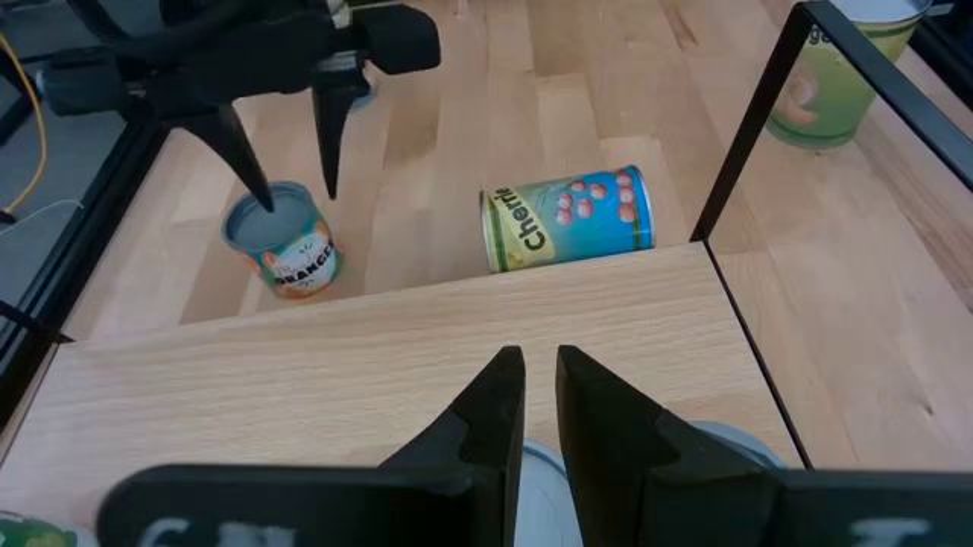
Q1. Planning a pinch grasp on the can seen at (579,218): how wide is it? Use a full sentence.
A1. The estimated width of the can seen at (579,218) is 5.0 cm.

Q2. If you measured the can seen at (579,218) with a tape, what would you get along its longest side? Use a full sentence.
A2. Tip to tip, the can seen at (579,218) measures about 9.8 cm.

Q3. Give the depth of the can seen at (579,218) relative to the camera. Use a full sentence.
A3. From the lens, the can seen at (579,218) is about 28.7 cm away.

